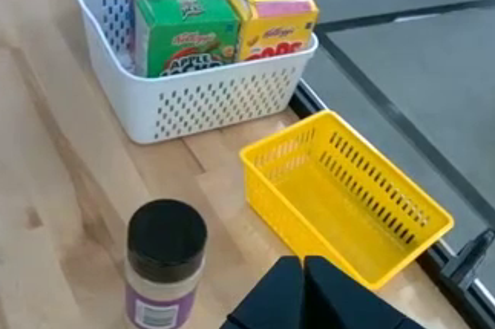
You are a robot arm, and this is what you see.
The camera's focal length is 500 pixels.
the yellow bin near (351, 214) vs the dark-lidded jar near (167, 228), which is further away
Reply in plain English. Looking at the yellow bin near (351, 214) and the dark-lidded jar near (167, 228), the one further back is the yellow bin.
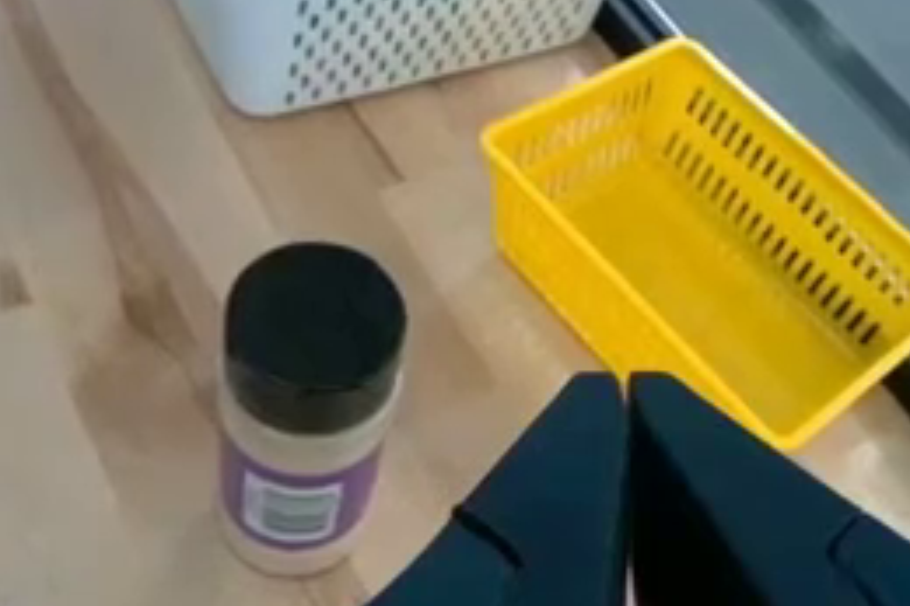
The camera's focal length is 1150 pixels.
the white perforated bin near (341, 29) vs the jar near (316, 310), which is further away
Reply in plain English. Looking at the white perforated bin near (341, 29) and the jar near (316, 310), the one further back is the white perforated bin.
